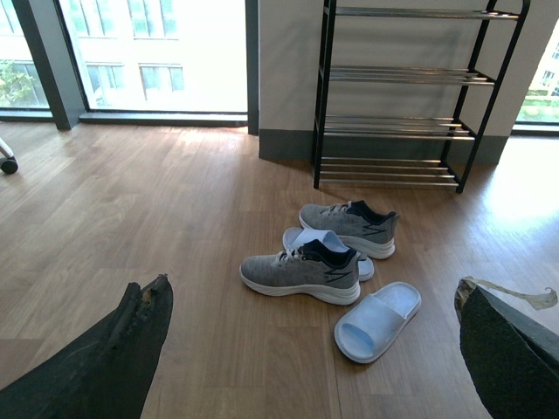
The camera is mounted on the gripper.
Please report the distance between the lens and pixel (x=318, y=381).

59.3 centimetres

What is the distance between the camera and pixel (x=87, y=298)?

73.8 centimetres

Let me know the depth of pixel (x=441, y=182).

117.4 centimetres

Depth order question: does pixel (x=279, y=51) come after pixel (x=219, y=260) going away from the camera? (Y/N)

Y

